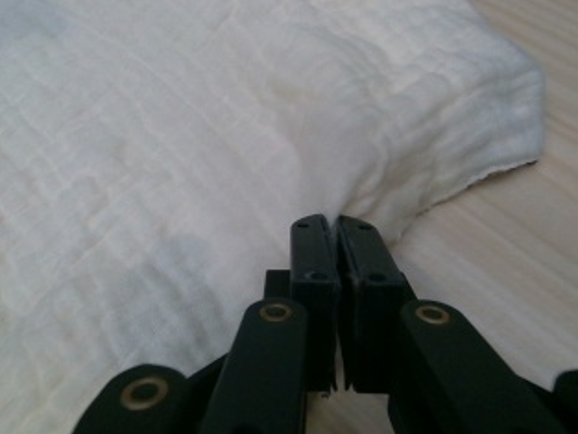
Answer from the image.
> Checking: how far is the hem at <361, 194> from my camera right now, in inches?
4.0 in
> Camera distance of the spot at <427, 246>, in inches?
4.7 in
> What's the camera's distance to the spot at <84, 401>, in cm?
10.7 cm
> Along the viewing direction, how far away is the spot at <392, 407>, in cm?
7.4 cm
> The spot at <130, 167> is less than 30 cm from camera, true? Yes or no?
yes
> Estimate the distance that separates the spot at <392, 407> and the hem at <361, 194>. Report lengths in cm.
4.9 cm
